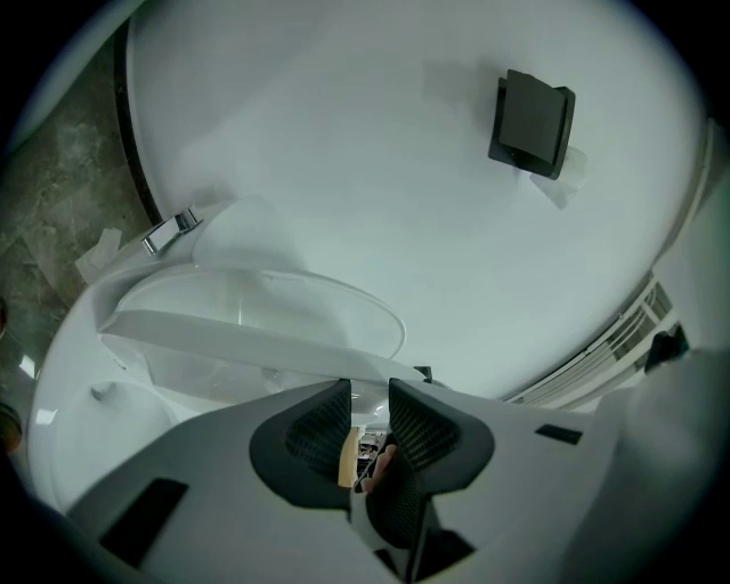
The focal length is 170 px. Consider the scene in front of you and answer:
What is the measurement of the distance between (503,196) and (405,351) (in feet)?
2.407

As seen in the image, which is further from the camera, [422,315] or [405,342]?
[405,342]

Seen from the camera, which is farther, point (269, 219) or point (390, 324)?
point (390, 324)

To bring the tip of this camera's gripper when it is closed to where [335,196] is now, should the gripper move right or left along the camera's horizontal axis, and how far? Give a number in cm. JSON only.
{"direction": "left", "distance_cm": 7.7}

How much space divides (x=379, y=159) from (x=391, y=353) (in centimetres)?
73.7

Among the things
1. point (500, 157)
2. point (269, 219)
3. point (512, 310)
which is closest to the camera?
point (500, 157)

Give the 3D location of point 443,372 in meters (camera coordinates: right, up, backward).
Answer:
(0.494, -0.510, -1.012)

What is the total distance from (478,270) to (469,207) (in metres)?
0.205

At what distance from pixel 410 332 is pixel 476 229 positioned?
46.0 centimetres

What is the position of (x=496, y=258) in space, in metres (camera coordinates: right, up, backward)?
(0.375, 0.105, -0.423)

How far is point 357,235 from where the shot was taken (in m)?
0.406

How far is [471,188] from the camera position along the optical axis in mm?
307

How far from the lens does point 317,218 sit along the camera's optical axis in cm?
37.6

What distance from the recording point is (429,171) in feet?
0.965

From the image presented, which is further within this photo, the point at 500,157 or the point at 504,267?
the point at 504,267

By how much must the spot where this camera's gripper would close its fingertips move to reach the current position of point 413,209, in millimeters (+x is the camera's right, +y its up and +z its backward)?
(95, 245, -243)

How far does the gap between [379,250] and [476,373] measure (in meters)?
1.195

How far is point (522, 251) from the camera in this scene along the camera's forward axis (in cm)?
39.7

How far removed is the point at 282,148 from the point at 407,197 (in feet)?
0.931

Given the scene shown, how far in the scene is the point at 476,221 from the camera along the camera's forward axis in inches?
14.11

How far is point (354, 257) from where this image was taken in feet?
1.474

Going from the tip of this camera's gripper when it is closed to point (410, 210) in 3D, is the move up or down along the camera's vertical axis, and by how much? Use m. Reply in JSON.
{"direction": "up", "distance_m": 0.243}

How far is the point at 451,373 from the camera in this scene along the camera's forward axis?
40.52 inches

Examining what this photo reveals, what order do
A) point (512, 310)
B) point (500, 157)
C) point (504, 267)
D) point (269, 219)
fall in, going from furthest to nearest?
point (512, 310) > point (504, 267) > point (269, 219) > point (500, 157)

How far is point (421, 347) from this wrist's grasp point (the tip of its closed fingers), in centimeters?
74.1

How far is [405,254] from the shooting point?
0.438m

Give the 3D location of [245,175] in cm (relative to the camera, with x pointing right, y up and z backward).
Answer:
(-27.7, 27.2, -29.4)
